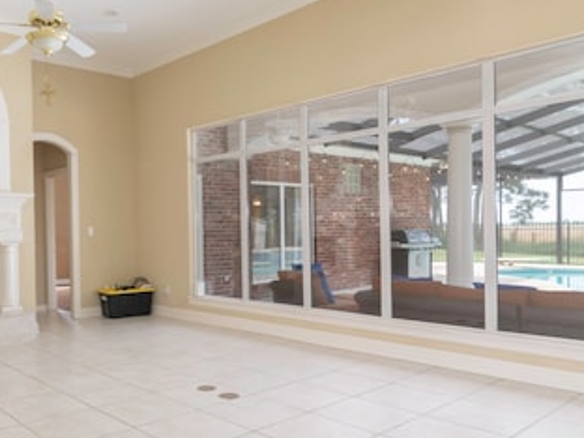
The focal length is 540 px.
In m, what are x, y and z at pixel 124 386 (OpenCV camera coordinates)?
(-1.37, 1.37, 4.16)

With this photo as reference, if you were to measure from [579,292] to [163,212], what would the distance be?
201 inches

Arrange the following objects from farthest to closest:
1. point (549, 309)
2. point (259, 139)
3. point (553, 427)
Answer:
point (259, 139) > point (549, 309) > point (553, 427)

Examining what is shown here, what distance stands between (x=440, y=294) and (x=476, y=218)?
2.47 feet

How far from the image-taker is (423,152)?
18.0ft

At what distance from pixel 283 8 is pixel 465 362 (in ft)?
13.5

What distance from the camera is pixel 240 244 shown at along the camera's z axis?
23.7 feet

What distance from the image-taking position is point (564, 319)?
15.6 ft

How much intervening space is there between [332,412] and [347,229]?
2642 millimetres

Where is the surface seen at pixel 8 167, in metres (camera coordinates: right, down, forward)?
(-3.39, -0.63, 5.92)

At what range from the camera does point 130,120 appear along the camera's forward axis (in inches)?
326

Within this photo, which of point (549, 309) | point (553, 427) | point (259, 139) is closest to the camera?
point (553, 427)

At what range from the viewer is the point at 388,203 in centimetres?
567

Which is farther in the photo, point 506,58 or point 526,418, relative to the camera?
point 506,58

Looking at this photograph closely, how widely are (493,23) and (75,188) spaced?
18.1 ft

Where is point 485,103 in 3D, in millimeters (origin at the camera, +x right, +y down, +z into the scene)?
(1542, -954, 5032)

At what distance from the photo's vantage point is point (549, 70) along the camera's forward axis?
4810mm

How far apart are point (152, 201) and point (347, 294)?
3.46m

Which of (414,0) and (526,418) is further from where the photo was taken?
(414,0)

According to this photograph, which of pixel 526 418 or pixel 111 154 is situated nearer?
pixel 526 418

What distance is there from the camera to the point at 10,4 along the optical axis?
18.3ft

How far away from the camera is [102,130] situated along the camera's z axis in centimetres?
785

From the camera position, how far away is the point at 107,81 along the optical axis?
795 cm
